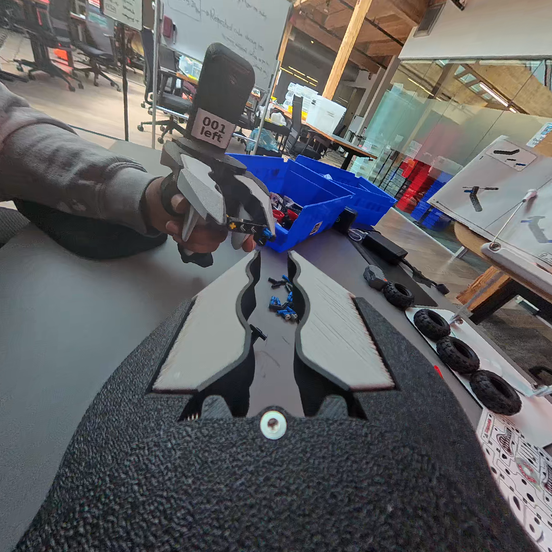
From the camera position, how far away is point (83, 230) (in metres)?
0.283

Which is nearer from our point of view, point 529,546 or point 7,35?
point 529,546

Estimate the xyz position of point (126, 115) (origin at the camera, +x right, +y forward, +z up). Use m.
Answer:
(-1.276, 1.971, 1.369)

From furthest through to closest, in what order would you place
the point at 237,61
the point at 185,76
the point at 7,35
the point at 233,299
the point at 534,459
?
1. the point at 7,35
2. the point at 185,76
3. the point at 534,459
4. the point at 237,61
5. the point at 233,299

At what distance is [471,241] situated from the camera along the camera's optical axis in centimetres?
34.6

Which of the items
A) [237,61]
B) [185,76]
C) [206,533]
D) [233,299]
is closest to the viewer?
[206,533]

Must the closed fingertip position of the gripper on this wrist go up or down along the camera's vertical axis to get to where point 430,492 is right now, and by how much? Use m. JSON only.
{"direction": "down", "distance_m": 0.054}

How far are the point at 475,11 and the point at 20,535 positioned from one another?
20.162 ft

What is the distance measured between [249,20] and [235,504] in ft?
8.777

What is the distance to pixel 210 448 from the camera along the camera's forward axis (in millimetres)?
48

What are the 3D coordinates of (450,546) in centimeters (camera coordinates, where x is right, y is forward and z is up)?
(2.8, 3.7, -4.3)

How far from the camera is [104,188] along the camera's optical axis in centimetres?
27.2

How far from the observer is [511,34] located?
306.4cm

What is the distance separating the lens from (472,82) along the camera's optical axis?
385.9 cm

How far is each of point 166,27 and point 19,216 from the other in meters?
2.225

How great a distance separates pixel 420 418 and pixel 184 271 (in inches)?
11.92

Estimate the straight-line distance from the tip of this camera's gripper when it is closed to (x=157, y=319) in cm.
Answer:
16.5

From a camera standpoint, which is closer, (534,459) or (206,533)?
(206,533)

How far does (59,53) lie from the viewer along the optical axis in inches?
141.53

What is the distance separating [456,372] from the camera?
13.36 inches

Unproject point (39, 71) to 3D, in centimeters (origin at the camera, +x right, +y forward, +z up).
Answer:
(-332.1, 324.8, 287.3)

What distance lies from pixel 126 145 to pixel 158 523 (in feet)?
2.437

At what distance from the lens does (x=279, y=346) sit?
0.271m

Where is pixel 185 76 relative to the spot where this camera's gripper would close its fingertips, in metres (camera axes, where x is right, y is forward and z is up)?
(-0.867, 2.075, 1.909)

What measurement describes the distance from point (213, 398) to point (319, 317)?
1.76 inches

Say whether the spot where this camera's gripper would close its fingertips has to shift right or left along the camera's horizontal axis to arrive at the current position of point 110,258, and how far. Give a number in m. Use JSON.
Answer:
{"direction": "left", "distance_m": 0.201}

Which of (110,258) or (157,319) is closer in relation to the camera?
(157,319)
